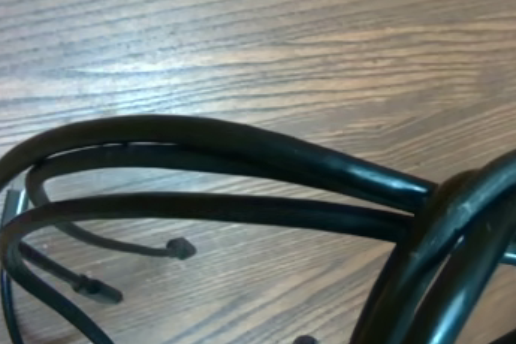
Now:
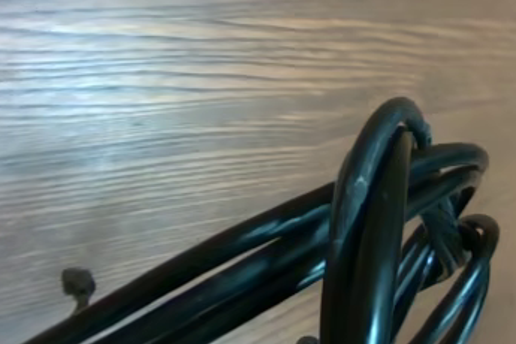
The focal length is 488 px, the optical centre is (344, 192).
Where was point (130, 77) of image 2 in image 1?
[212, 103]
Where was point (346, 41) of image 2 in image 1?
[402, 46]
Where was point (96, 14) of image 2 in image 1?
[177, 50]
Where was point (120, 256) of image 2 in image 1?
[217, 269]
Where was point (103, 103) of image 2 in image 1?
hidden
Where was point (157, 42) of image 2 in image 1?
[232, 69]
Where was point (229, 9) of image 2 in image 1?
[292, 31]
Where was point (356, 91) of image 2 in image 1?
[416, 94]
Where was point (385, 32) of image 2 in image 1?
[438, 33]
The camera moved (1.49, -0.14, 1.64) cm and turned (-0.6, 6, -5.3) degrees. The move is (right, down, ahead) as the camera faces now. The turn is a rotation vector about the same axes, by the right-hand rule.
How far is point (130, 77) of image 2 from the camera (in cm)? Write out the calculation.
Match in image 1: (212, 103)
Lens distortion: small
Without the rotation = (212, 103) rotated by (0.6, -6, 5.3) degrees = (165, 80)
Disparity in x = 165 - 130 = 35 px
Pixels from centre = 165 - 344 = -179 px
Depth = (focal length * move right - pixels from centre * move ahead) / disparity = (488 * 1.49 - (-179) * 1.64) / 35 = (727.12 - (-293.56)) / 35 = 1020.68 / 35 = 29.2 cm
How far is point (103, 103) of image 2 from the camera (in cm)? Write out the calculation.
Match in image 1: hidden, so can't triangulate
Depth by eye: about 28.8 cm
